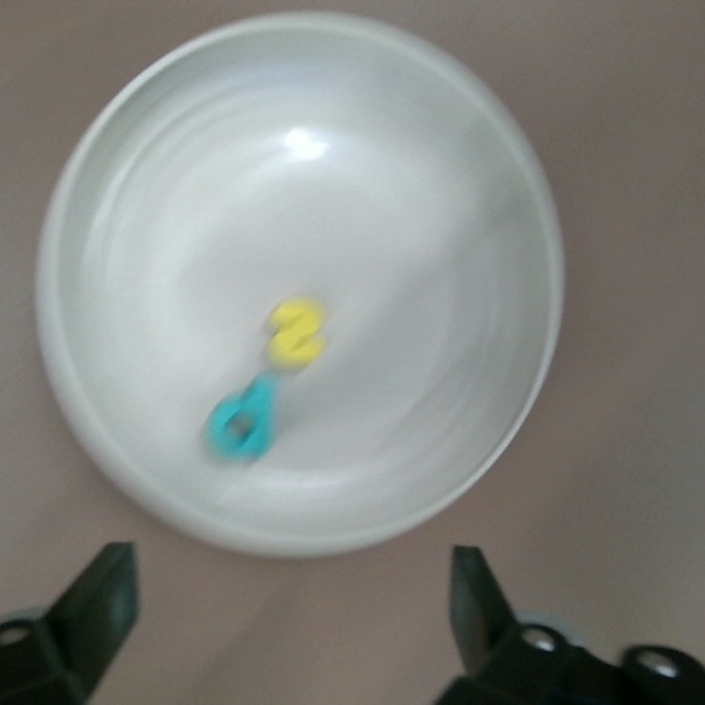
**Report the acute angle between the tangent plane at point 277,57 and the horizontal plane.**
36 deg

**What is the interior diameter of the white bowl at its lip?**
187 millimeters

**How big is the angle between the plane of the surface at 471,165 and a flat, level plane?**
24 deg

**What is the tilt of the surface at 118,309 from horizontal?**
27 deg

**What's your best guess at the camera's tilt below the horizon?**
73 deg

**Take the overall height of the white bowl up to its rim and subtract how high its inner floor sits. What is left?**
21 millimeters

